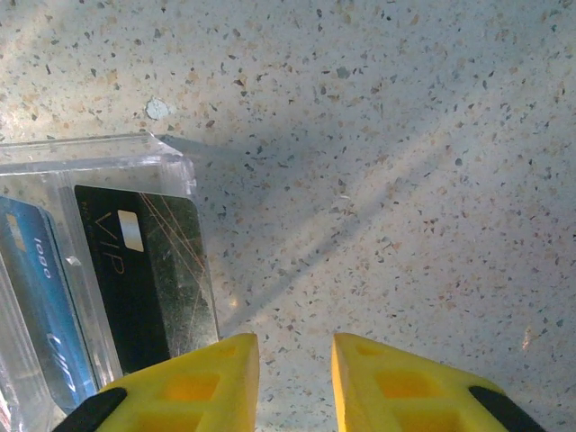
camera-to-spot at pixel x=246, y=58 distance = 12.9 centimeters
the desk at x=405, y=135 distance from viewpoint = 14.4 centimeters
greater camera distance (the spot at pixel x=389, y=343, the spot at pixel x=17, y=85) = the spot at pixel x=389, y=343
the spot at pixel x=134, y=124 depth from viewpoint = 13.1 centimeters
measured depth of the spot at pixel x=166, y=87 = 12.9 centimeters
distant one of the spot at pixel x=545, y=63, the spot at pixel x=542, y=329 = the spot at pixel x=542, y=329
